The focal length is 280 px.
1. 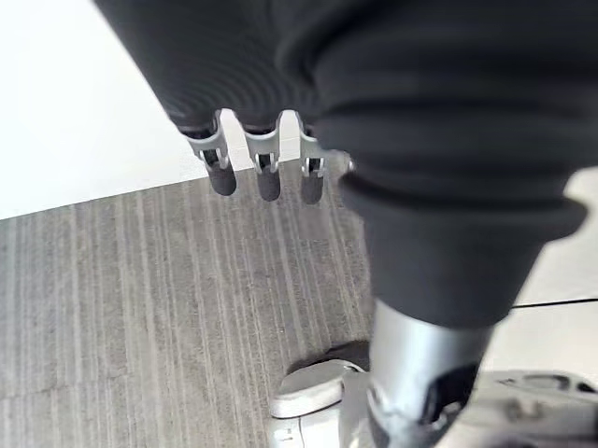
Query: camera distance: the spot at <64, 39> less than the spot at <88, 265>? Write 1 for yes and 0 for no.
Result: 1
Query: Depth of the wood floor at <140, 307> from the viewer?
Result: ~0.594 metres
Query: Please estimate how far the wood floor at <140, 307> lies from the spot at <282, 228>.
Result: ~0.341 metres
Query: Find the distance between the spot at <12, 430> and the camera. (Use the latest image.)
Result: ~0.548 metres
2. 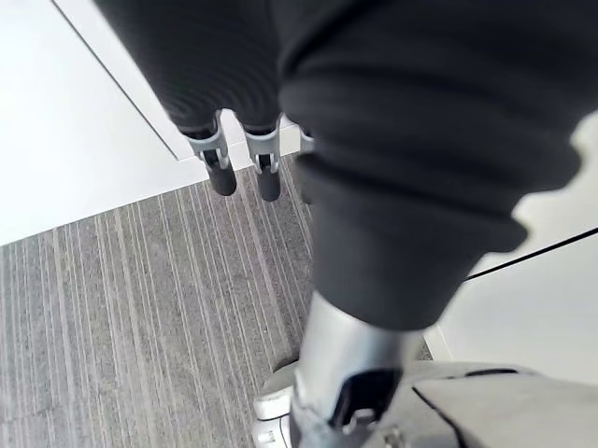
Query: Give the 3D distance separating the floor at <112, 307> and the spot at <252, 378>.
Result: ~0.342 metres
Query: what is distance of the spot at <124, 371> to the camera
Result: ~0.577 metres
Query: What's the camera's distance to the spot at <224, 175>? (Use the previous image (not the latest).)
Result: ~0.161 metres
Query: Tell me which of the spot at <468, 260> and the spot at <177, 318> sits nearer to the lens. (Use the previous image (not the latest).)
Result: the spot at <468, 260>
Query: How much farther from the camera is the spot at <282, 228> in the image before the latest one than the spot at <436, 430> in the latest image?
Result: 0.529 metres
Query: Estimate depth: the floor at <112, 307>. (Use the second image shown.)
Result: ~0.611 metres
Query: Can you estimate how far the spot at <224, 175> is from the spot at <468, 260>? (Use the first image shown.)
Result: ~0.130 metres
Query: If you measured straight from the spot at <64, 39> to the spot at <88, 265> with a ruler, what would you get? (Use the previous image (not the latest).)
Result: ~0.454 metres
